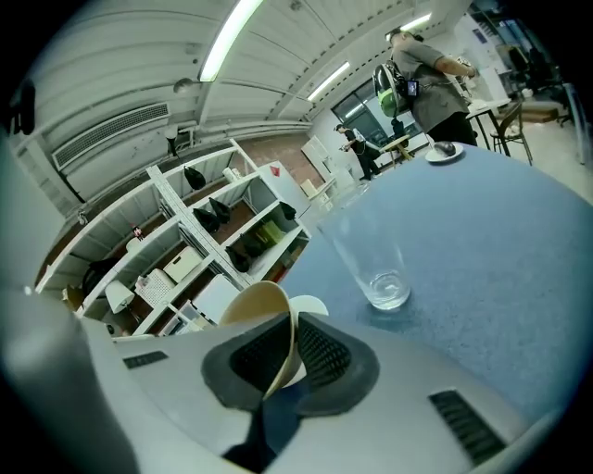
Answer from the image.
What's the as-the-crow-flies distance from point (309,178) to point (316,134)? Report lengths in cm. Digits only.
201.9
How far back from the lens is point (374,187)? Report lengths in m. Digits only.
0.486
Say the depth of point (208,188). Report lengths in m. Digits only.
1.658
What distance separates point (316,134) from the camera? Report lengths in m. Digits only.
3.853
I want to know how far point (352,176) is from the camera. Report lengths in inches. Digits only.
159.5
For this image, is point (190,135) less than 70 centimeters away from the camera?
no
